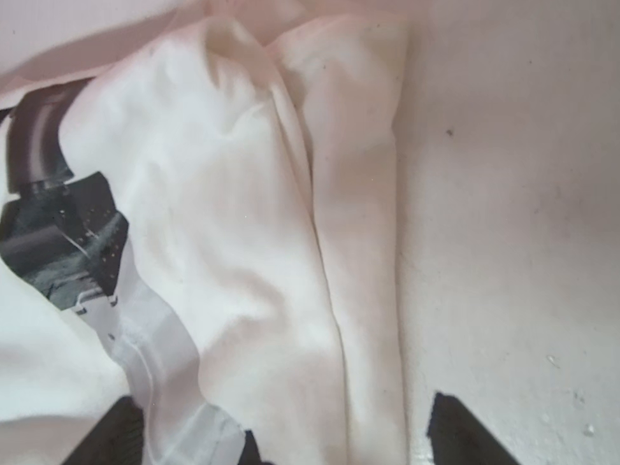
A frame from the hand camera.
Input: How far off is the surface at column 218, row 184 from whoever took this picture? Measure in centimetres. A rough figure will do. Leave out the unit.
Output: 15
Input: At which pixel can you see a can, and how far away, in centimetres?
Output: can't see any can
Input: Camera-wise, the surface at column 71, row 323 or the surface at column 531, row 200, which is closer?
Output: surface at column 531, row 200
